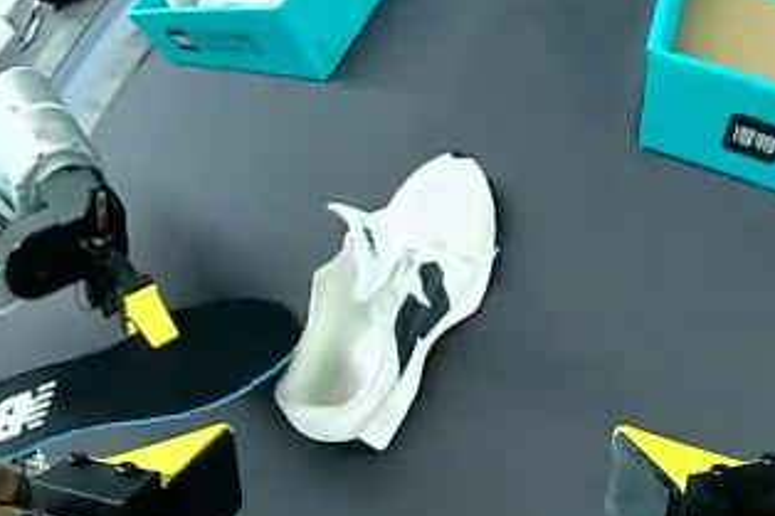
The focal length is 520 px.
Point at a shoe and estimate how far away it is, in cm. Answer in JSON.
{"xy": [406, 280], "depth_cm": 41.1}
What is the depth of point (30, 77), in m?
0.404
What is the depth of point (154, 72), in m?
0.808
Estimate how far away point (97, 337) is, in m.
0.608
